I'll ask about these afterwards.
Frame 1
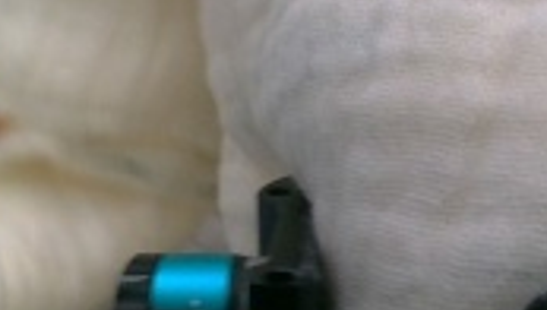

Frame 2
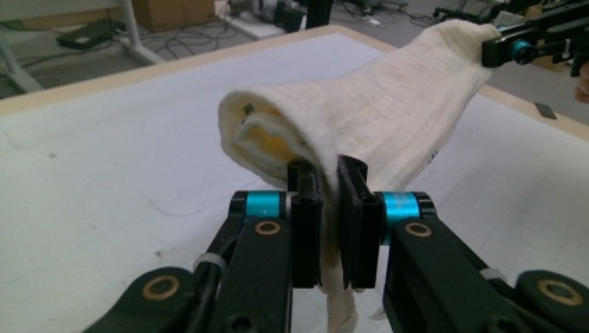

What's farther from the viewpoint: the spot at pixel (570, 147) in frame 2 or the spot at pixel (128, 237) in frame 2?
The spot at pixel (570, 147) in frame 2

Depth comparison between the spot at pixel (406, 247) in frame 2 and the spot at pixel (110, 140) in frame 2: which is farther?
The spot at pixel (110, 140) in frame 2

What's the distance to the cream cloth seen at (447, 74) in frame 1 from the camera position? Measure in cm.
7.6 cm

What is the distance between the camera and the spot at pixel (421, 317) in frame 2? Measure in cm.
6.3 cm

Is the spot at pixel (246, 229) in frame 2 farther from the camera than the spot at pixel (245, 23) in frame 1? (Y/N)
N

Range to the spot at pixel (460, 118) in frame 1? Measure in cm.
7.4 cm

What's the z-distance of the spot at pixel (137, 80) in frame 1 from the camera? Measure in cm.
15.0 cm

